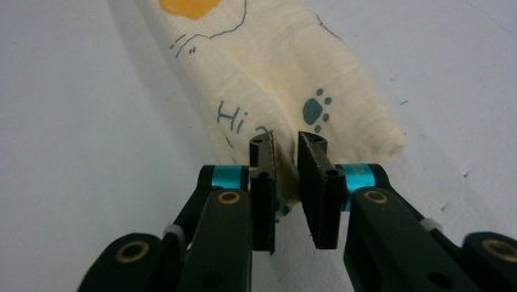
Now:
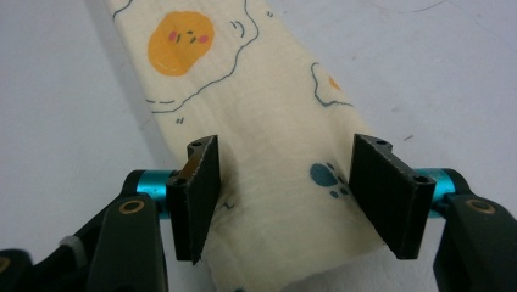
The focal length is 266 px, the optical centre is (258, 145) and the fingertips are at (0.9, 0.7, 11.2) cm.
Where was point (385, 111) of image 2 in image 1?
[384, 80]
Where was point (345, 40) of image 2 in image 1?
[348, 20]
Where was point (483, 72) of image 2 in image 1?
[471, 45]
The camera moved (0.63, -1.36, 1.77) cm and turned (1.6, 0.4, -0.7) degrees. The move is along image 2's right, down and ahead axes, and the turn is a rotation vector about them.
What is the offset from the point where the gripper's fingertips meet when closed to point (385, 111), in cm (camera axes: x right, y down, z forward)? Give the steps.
Match in image 1: (384, 80)
Lens distortion: small
Corrected for the turn = (384, 80) rotated by (-1.6, -0.4, 0.7) degrees = (382, 90)
Disparity in y = 90 - 111 = -21 px
Pixels from centre = 90 - 145 = -55 px
Depth = (focal length * move down - pixels from centre * move ahead) / disparity = (266 * (-1.36) - (-55) * 1.77) / (-21) = (-361.76 - (-97.35)) / (-21) = -264.41 / (-21) = 12.6 cm
Right of the camera = (x - centre x) * depth / focal length = (385 - 258) * 12.6 / 266 = 6.0 cm
Down from the camera = (y - centre y) * depth / focal length = (111 - 145) * 12.6 / 266 = -1.6 cm
Offset = (right, down, depth) - fingertips = (6.0, -1.6, 12.6) - (0.9, 0.7, 11.2) = (5.1, -2.3, 1.4) cm
Would the fingertips close on that exact spot? no
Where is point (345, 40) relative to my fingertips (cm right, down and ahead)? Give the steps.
Match in image 1: (348, 20)
Lens distortion: small, but the parallax is too slight for a reliable depth
Estimated depth ~ 14.2 cm
Right of the camera = (x - centre x) * depth / focal length = (345 - 258) * 14.2 / 266 = 4.6 cm
Down from the camera = (y - centre y) * depth / focal length = (40 - 145) * 14.2 / 266 = -5.6 cm
Offset = (right, down, depth) - fingertips = (4.6, -5.6, 14.2) - (0.9, 0.7, 11.2) = (3.7, -6.3, 3.0) cm
Would the fingertips close on that exact spot? no
